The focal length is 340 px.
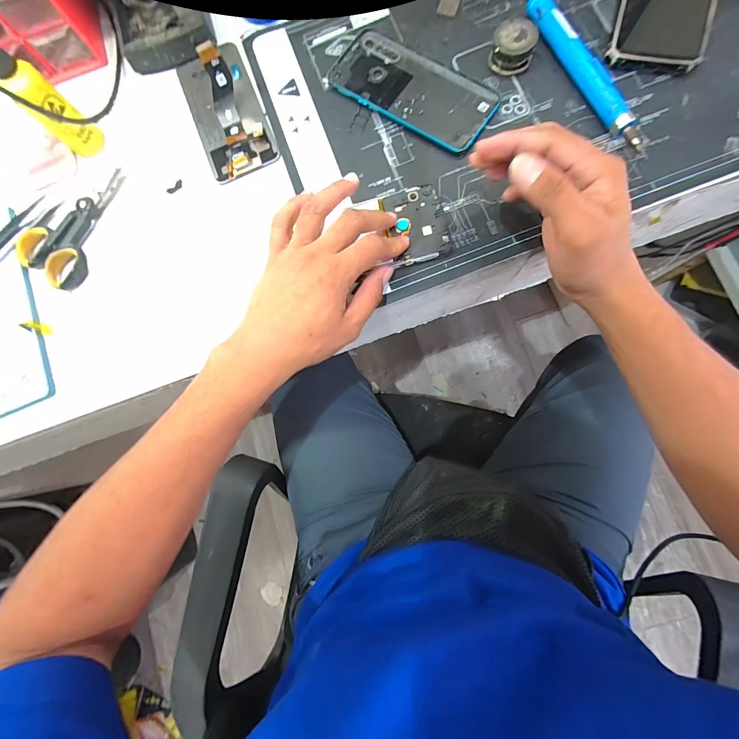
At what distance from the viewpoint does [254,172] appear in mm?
349

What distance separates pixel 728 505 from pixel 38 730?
44.4 centimetres

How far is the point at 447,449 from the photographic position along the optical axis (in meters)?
0.56

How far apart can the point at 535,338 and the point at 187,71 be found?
1.01 meters

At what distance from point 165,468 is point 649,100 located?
1.708 feet

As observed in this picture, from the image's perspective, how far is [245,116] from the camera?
359 mm

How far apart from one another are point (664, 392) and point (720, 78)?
0.31m

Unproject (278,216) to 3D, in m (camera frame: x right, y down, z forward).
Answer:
(-0.073, -0.123, 0.274)

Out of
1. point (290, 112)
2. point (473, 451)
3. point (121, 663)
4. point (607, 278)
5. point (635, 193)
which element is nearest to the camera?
point (607, 278)

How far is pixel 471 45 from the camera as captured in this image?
34.5cm

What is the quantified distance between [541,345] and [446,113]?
0.86 m

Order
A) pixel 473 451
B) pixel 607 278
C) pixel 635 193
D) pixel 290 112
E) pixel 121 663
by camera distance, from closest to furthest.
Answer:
pixel 607 278
pixel 635 193
pixel 290 112
pixel 473 451
pixel 121 663

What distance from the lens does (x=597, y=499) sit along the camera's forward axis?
404 mm

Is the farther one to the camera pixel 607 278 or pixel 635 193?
pixel 635 193

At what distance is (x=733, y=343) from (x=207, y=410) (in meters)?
1.30

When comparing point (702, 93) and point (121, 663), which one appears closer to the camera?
point (702, 93)

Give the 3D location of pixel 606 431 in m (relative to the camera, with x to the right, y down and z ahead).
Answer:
(0.305, 0.080, 0.438)

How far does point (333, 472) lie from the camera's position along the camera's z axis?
0.47 m

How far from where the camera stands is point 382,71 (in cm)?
34.8

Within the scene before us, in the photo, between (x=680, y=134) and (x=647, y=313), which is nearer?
(x=647, y=313)

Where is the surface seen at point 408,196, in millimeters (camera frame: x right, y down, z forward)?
(37, -162, 319)

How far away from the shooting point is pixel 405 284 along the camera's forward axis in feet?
1.03

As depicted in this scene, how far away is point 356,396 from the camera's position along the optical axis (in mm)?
508
